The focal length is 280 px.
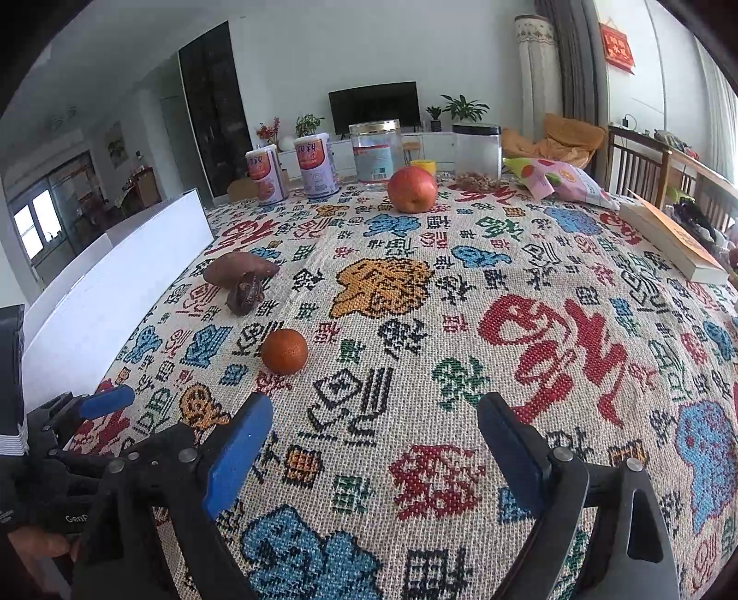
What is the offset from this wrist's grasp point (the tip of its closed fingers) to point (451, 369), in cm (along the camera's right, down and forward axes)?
(4.8, -0.4, 4.3)

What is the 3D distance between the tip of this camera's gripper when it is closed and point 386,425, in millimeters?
31

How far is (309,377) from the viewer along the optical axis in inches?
7.19

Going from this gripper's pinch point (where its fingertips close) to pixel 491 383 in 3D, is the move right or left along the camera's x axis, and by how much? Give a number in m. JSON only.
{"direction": "right", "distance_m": 0.071}

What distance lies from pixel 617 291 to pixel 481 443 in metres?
0.205

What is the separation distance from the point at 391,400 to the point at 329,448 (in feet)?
0.150

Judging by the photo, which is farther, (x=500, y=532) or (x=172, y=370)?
(x=172, y=370)

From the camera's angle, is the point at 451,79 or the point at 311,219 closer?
the point at 311,219

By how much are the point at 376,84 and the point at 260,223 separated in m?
2.650

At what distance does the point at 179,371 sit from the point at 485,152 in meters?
0.505

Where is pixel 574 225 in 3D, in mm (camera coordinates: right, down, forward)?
(281, -130, 309)

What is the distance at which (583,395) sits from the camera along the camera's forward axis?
0.451 ft

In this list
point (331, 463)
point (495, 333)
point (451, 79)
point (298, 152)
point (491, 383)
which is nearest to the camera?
point (331, 463)

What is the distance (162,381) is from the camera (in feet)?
0.639

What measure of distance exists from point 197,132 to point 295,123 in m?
1.305

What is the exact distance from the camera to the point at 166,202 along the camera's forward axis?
1.146ft

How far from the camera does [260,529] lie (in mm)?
108

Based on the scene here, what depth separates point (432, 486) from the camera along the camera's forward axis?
12.0 cm

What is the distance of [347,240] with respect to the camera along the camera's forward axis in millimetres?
329

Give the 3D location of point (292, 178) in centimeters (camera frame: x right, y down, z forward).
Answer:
(-86.3, -149.3, 270.4)

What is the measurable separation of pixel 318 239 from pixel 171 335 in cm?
20.8

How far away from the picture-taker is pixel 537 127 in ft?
5.941

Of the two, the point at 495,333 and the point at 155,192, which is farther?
the point at 155,192

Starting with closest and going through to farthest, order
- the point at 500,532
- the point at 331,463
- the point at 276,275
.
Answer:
the point at 500,532
the point at 331,463
the point at 276,275

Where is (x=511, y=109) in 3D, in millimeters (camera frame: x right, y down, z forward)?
(1339, -2020, 1959)

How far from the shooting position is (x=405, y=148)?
87.33 inches

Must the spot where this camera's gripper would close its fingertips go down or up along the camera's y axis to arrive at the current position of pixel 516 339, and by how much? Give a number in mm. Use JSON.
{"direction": "up", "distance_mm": 22}
